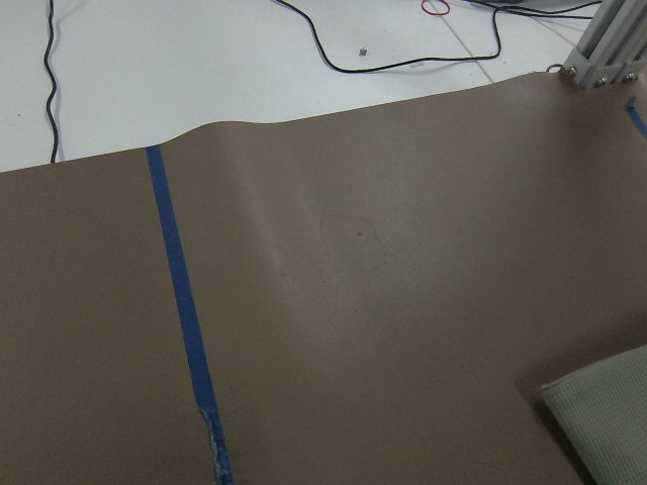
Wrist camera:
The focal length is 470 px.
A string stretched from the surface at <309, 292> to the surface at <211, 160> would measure 12.7 cm.
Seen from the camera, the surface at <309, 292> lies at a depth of 29.5 cm.
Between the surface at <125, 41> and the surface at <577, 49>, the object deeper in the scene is the surface at <125, 41>.
